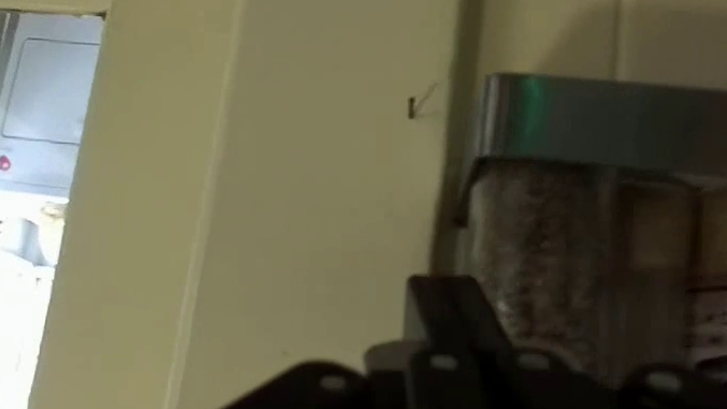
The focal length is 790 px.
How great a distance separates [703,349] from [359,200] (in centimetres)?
12.5

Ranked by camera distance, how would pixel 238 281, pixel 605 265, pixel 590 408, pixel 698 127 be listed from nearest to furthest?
pixel 590 408, pixel 698 127, pixel 605 265, pixel 238 281

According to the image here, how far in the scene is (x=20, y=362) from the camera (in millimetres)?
3508

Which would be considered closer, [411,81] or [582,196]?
[582,196]

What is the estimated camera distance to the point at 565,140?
0.23 meters

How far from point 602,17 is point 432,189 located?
0.335 ft

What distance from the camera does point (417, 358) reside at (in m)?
0.13

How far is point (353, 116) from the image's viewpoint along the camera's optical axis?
306 millimetres

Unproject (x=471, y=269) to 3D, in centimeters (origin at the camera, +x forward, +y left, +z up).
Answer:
(24.9, -3.4, -2.1)

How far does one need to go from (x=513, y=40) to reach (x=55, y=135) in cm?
316.1

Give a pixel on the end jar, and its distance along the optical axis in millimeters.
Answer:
(531, 254), 240 millimeters

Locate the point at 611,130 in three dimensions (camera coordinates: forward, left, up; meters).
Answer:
(0.226, -0.068, 0.020)

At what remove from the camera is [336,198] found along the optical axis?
11.70 inches

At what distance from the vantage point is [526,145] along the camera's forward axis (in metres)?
0.23

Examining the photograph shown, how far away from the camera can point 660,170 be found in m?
0.22

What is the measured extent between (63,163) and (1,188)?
292 millimetres

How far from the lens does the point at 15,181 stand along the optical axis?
3.18 meters

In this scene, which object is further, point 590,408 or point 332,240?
point 332,240
